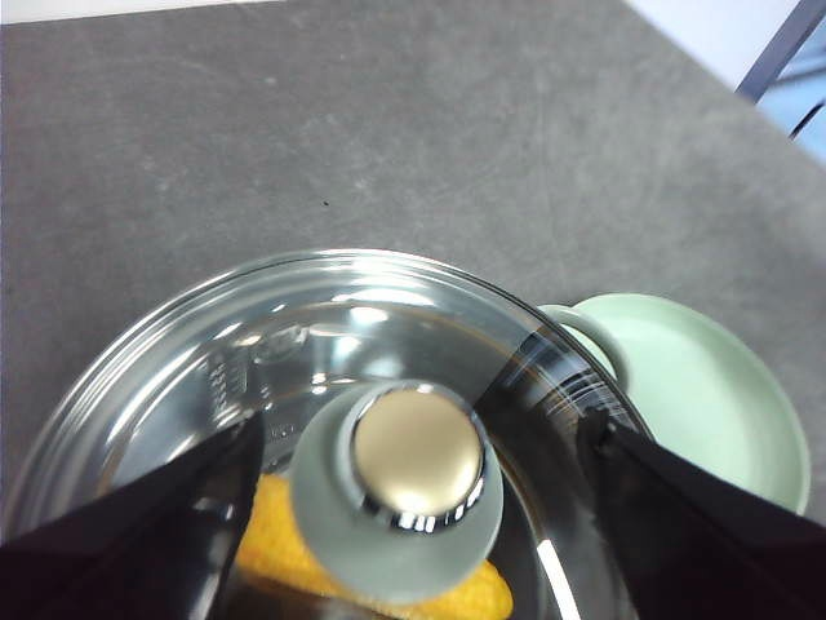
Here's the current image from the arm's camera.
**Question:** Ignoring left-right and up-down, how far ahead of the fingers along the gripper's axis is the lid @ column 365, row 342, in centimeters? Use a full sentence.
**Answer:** For the fingertips to be even with the lid, the arm must advance 15.8cm.

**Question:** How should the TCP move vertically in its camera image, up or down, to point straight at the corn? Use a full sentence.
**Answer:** Seen from the hand camera, aiming at the corn calls for a shift down.

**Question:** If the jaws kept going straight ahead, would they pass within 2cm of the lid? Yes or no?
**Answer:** No.

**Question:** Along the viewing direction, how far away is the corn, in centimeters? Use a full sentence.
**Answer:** The scene depth at the corn is 23.6cm.

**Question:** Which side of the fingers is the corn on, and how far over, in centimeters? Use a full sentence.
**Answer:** To line the gripper up with the corn, it needs to move 5.9cm to the left.

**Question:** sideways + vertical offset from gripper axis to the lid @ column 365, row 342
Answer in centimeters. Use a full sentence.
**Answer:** To line the gripper up with the lid @ column 365, row 342 in its own frame, it should move 2.9cm to the left and 4.8cm down.

